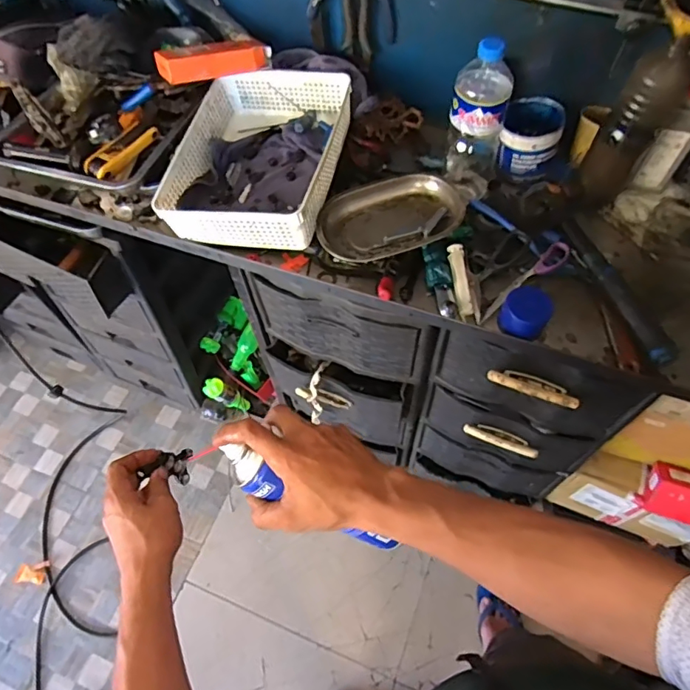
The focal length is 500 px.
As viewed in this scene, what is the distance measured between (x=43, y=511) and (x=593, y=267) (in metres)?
1.537

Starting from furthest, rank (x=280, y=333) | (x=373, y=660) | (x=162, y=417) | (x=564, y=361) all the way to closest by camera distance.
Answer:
(x=162, y=417) > (x=373, y=660) > (x=280, y=333) > (x=564, y=361)

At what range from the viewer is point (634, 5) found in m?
0.658

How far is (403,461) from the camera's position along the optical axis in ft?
4.309

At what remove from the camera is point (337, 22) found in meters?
0.837

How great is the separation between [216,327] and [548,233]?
3.266ft

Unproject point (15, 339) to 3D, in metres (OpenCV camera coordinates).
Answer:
(-1.087, -0.018, 1.656)

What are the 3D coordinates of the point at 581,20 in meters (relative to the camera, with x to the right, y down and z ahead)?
(0.332, -0.455, 0.703)

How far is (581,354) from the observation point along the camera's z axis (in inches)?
27.25

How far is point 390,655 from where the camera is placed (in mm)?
1236

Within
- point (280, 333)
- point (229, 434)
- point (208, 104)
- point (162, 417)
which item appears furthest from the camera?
point (162, 417)

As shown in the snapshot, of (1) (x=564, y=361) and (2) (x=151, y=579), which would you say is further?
(1) (x=564, y=361)

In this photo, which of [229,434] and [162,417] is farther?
[162,417]

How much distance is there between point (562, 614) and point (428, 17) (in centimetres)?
83.0

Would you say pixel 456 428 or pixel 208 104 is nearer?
pixel 208 104

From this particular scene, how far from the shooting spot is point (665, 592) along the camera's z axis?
343 millimetres

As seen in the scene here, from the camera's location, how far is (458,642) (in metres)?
1.230

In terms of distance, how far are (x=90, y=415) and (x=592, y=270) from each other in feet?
4.848

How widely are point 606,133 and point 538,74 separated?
15.7 cm

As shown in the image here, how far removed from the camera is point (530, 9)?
72.6 centimetres

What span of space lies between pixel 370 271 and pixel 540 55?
0.423 metres

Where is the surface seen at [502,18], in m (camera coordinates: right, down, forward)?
(0.237, -0.489, 0.752)

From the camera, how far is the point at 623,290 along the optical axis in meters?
0.724
